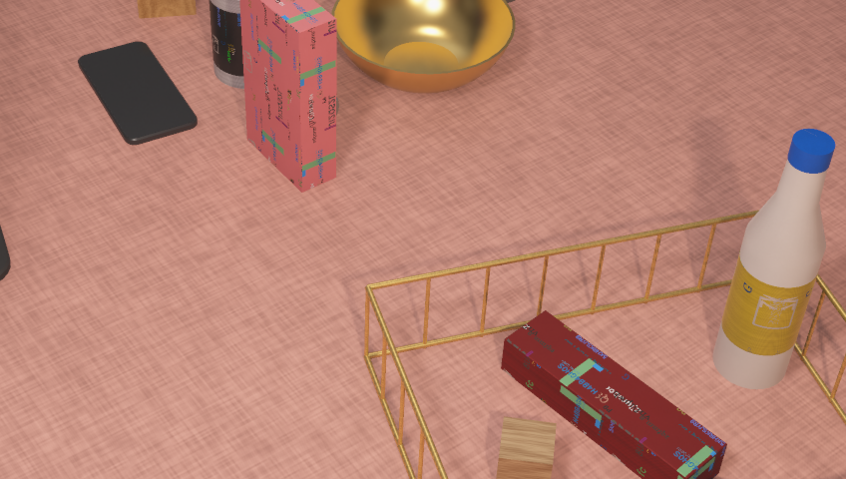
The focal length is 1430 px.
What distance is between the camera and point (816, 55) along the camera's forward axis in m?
1.492

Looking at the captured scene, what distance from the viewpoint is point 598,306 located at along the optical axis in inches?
47.24

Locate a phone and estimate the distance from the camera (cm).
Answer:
(137,93), 138.3 cm

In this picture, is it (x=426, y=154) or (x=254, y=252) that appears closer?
(x=254, y=252)

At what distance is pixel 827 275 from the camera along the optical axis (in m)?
1.248

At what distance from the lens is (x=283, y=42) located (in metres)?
1.207

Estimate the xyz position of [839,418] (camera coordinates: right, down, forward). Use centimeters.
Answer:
(32.9, 14.1, 112.8)

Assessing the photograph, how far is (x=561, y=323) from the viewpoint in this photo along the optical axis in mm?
1141

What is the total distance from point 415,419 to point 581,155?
1.195ft

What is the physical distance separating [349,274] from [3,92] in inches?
16.51

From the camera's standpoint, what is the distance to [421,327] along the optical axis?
3.876ft

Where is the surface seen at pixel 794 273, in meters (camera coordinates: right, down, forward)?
(0.275, 0.025, 1.059)

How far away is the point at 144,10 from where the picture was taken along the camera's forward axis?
1483 mm

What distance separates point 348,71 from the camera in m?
1.437

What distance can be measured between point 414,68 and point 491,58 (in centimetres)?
10.4

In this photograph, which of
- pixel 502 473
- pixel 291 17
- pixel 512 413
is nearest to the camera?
pixel 502 473

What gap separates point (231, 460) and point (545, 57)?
594 millimetres

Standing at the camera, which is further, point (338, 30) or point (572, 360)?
point (338, 30)
